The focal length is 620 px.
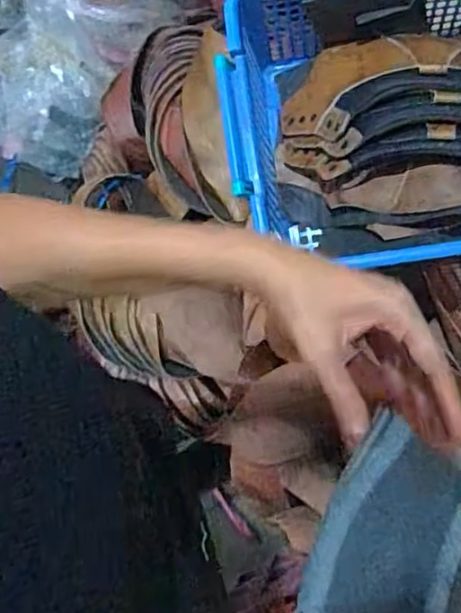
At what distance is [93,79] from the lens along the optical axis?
1296 mm

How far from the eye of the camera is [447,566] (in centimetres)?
32.9

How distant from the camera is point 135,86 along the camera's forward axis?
1048 millimetres

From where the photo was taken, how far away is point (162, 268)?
400 millimetres

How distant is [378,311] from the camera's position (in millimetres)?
367

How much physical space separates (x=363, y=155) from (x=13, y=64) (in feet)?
3.13

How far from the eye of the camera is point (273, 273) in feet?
1.24

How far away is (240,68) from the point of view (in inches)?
23.14

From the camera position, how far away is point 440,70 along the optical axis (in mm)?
580

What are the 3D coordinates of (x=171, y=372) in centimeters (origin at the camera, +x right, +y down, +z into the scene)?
(-9.2, 10.1, 114.0)

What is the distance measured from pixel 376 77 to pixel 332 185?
0.13 metres

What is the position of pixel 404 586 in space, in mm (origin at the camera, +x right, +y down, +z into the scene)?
(89, 135, 327)

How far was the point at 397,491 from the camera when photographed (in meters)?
0.35

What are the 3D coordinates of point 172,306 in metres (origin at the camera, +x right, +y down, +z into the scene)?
(-0.085, -0.009, 1.038)

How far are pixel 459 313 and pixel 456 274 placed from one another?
48 millimetres

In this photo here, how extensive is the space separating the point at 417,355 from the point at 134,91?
84.1 centimetres
